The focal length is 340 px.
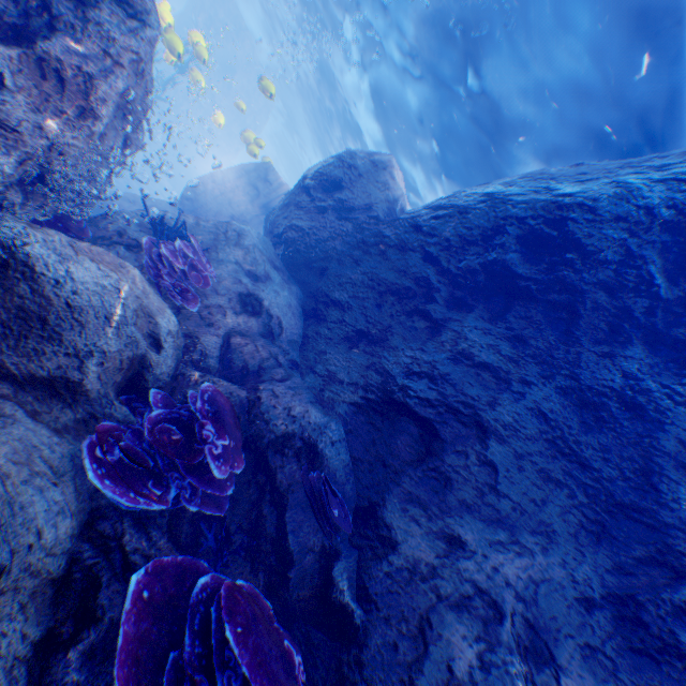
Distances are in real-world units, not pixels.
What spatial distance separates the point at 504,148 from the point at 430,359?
9.38 m

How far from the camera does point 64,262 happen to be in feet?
10.0

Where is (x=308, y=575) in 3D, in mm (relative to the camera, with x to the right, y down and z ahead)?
(-383, 2553, 3773)

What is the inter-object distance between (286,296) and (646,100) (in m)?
8.23

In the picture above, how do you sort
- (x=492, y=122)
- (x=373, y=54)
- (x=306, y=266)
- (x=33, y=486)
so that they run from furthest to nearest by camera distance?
1. (x=373, y=54)
2. (x=492, y=122)
3. (x=306, y=266)
4. (x=33, y=486)

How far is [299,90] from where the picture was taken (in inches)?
1011

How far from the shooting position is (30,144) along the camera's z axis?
3582mm

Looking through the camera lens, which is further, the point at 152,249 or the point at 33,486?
the point at 152,249

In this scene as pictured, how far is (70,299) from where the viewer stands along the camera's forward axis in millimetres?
3000

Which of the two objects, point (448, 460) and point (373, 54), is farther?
point (373, 54)

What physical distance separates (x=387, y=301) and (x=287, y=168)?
169 ft

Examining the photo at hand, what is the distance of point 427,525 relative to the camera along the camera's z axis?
408cm

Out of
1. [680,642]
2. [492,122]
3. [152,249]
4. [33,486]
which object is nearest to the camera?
[33,486]

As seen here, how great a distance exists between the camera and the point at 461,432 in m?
4.64

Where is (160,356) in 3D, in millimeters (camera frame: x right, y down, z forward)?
(-2074, 152, 3893)

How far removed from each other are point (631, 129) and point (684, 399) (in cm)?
642

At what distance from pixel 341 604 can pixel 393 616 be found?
523 millimetres

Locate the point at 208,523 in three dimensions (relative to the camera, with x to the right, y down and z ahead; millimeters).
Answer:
(-1576, 2117, 4020)

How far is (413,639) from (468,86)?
13.6 m

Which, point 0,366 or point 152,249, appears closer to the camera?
point 0,366

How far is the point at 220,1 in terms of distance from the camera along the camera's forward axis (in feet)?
89.8

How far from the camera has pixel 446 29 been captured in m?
10.3

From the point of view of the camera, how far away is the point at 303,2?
1734cm
